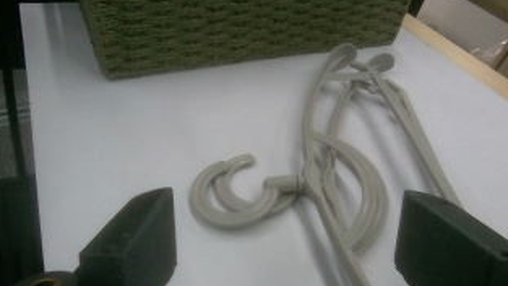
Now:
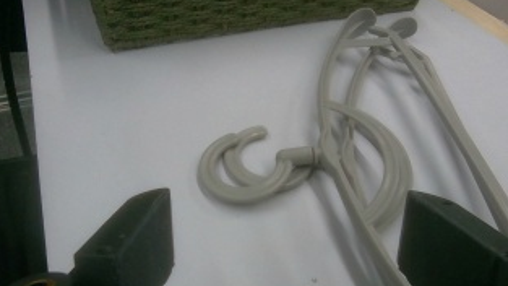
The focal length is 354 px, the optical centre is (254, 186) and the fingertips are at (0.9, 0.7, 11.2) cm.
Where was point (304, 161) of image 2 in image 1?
[289, 188]
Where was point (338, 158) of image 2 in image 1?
[320, 185]
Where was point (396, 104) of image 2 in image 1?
[374, 135]
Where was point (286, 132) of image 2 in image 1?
[272, 160]
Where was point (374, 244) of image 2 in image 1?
[352, 267]
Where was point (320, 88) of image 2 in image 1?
[304, 119]
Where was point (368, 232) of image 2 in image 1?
[347, 256]
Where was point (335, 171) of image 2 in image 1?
[317, 198]
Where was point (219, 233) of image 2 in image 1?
[210, 256]
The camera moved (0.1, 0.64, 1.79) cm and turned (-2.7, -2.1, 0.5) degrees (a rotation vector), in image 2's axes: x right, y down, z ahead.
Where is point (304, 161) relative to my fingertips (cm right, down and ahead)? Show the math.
Match in image 1: (289, 188)
Lens distortion: small
Without the rotation = (289, 188) rotated by (2.7, 2.1, -0.5) degrees = (302, 171)
Shift in y = 171 - 161 = 10 px
Pixels from centre = 171 - 186 = -15 px
Depth = (focal length * move down - pixels from centre * move ahead) / shift = (354 * 0.64 - (-15) * 1.79) / 10 = (226.56 - (-26.85)) / 10 = 253.41 / 10 = 25.3 cm
Right of the camera = (x - centre x) * depth / focal length = (304 - 254) * 25.3 / 354 = 3.6 cm
Down from the camera = (y - centre y) * depth / focal length = (161 - 186) * 25.3 / 354 = -1.8 cm
Offset = (right, down, depth) - fingertips = (3.6, -1.8, 25.3) - (0.9, 0.7, 11.2) = (2.7, -2.5, 14.1) cm
Between the fingers? no
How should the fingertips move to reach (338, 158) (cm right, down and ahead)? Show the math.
Match in image 1: (320, 185)
Lens distortion: small
Without the rotation = (320, 185) rotated by (2.7, 2.1, -0.5) degrees = (334, 168)
Shift in y = 168 - 158 = 10 px
Pixels from centre = 168 - 186 = -18 px
Depth = (focal length * move down - pixels from centre * move ahead) / shift = (354 * 0.64 - (-18) * 1.79) / 10 = (226.56 - (-32.22)) / 10 = 258.78 / 10 = 25.9 cm
Right of the camera = (x - centre x) * depth / focal length = (338 - 254) * 25.9 / 354 = 6.1 cm
Down from the camera = (y - centre y) * depth / focal length = (158 - 186) * 25.9 / 354 = -2.0 cm
Offset = (right, down, depth) - fingertips = (6.1, -2.0, 25.9) - (0.9, 0.7, 11.2) = (5.2, -2.7, 14.7) cm
Between the fingers? no
